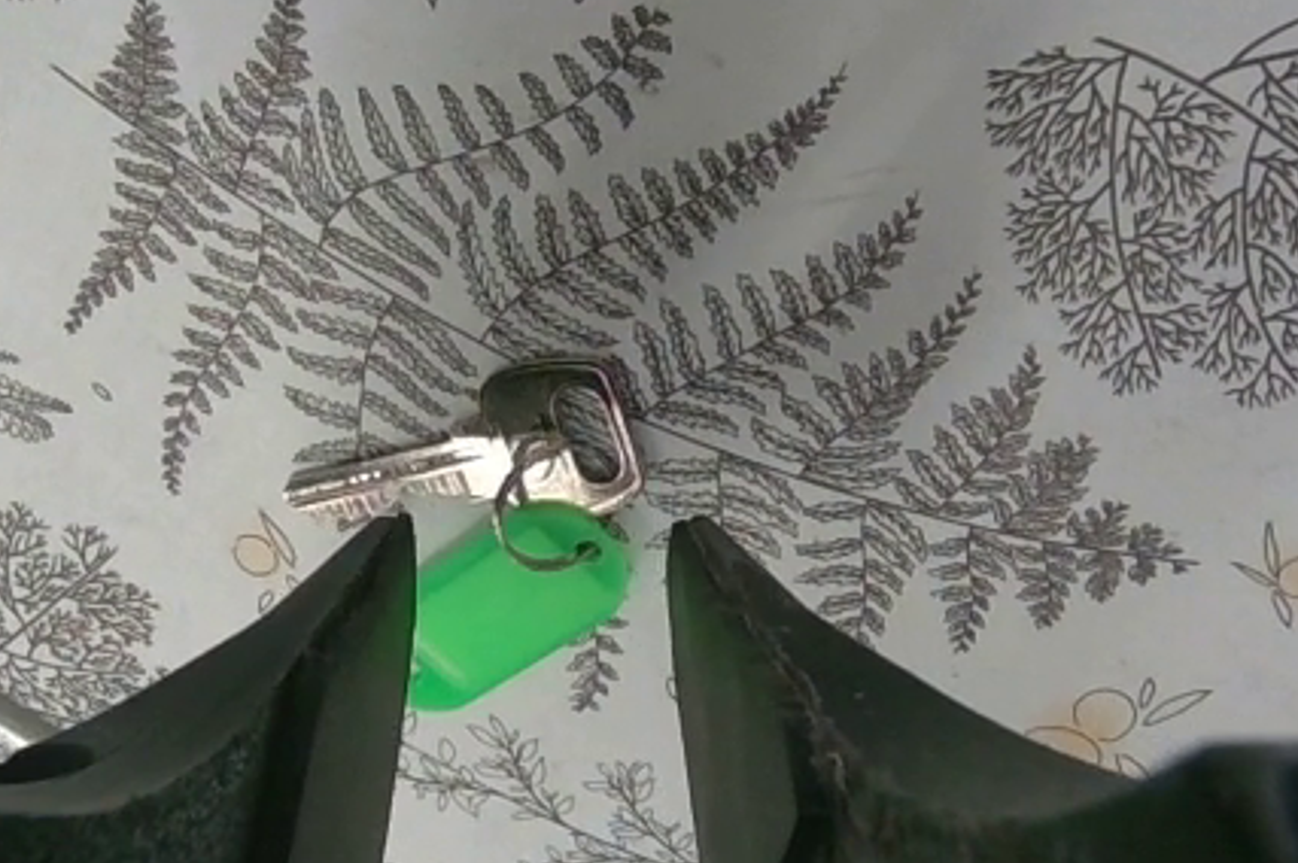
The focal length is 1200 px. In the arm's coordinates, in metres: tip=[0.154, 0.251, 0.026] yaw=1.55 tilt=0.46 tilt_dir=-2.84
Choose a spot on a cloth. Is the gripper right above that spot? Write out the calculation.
Cloth: pixel (123, 65)
Where the gripper would land: (566, 463)
Error right in the picture ~ -0.058 m
Error up in the picture ~ 0.054 m
Picture right, in the arm's axes = (cos(yaw), sin(yaw)) = (cos(1.55), sin(1.55)) = (0.021, 1.000)
Picture up, in the arm's axes = (-sin(yaw), cos(yaw)) = (-1.000, 0.021)
Move = error right * picture right + error up * picture up = -0.058 * (0.021, 1.000) + 0.054 * (-1.000, 0.021) = (-0.055, -0.057) m
Goal = tip + move = (0.154, 0.251) + (-0.055, -0.057) = (0.099, 0.194) m
Length of the move = sqrt((-0.055)**2 + (-0.057)**2) = 0.079 m
Lined up (within 0.02 m)? 0.079 >= 0.02, so no
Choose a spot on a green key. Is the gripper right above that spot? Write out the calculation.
Green key: pixel (493, 612)
Where the gripper would land: (566, 463)
Error right in the picture ~ -0.010 m
Error up in the picture ~ -0.024 m
Picture right, in the arm's axes = (cos(yaw), sin(yaw)) = (cos(1.55), sin(1.55)) = (0.021, 1.000)
Picture up, in the arm's axes = (-sin(yaw), cos(yaw)) = (-1.000, 0.021)
Move = error right * picture right + error up * picture up = -0.010 * (0.021, 1.000) + (-0.024) * (-1.000, 0.021) = (0.024, -0.011) m
Goal = tip + move = (0.154, 0.251) + (0.024, -0.011) = (0.178, 0.240) m
Length of the move = sqrt(0.024**2 + (-0.011)**2) = 0.026 m
Lined up (within 0.02 m)? 0.026 >= 0.02, so no
